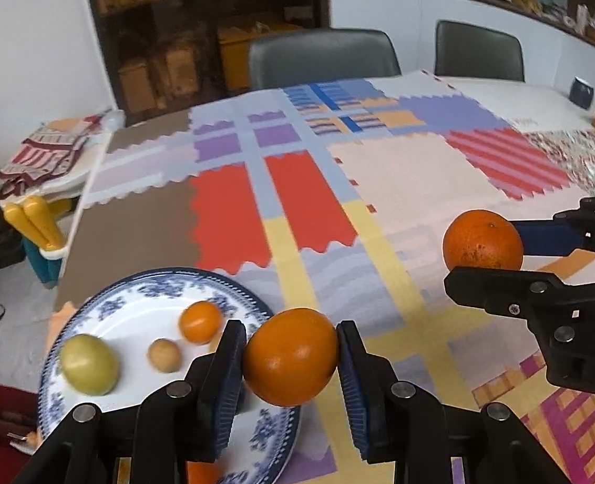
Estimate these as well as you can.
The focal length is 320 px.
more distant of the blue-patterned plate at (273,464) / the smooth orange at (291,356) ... The blue-patterned plate.
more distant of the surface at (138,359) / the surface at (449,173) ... The surface at (449,173).
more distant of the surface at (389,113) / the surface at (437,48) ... The surface at (437,48).
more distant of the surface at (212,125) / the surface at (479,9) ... The surface at (479,9).
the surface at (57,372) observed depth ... 19.8 cm.
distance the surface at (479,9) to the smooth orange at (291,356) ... 158.6 cm.
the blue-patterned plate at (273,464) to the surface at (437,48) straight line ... 105.0 cm.
